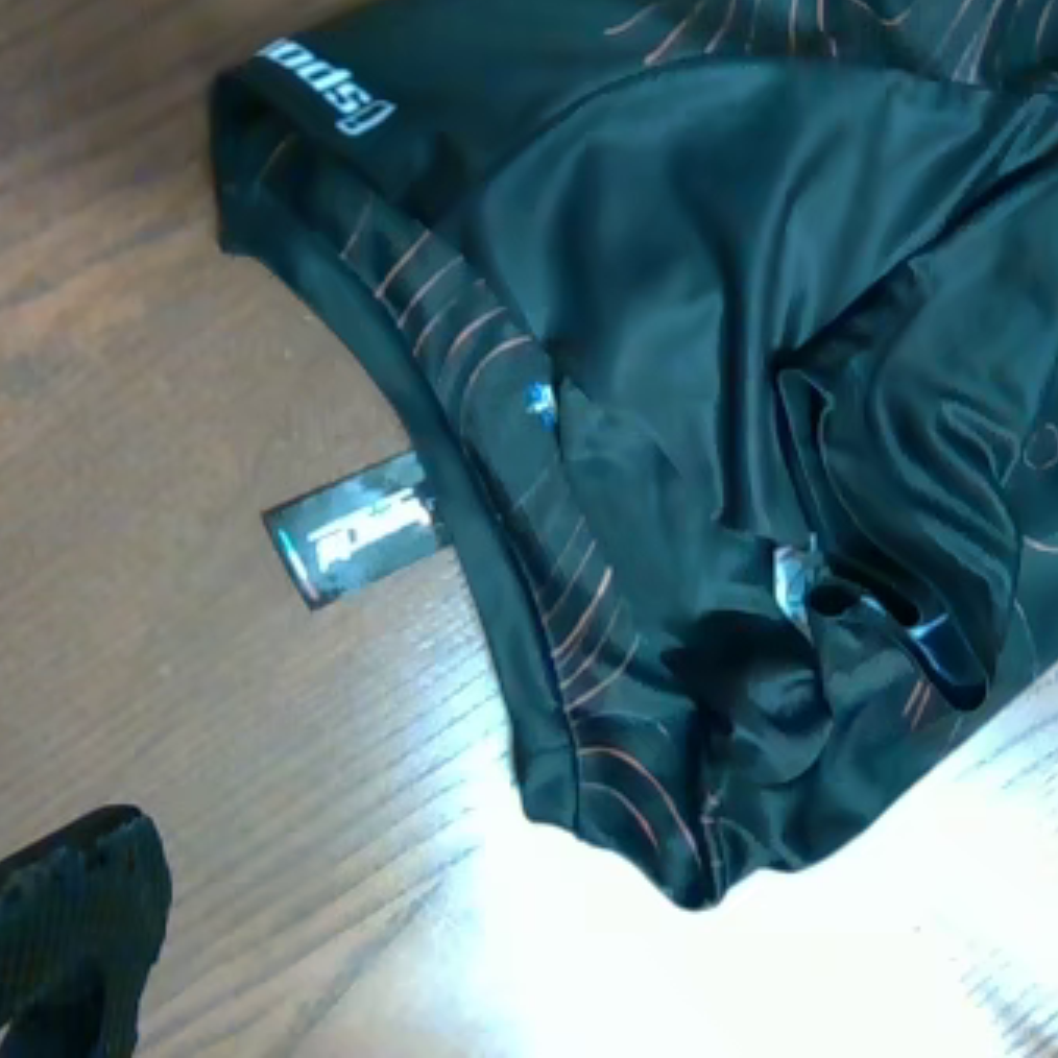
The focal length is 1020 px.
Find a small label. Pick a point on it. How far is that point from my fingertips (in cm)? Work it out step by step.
Where the fingertips would meet: at (631, 859), depth ≈ 9.5 cm
Small label: at (349, 536), depth ≈ 29.0 cm
Forward = object depth - fingertip depth = 29.0 - 9.5 = 19.5 cm
Right of the fingertips ≈ -8.3 cm
Down from the fingertips ≈ -2.3 cm
Total distance = sqrt(forward^2 + right^2 + down^2) = sqrt(19.5^2 + (-8.3)^2 + (-2.3)^2) = 21.3 cm
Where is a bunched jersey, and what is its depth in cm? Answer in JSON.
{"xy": [824, 402], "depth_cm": 30.2}
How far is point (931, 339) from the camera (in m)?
0.305
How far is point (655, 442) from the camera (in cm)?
29.7
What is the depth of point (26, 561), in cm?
27.5
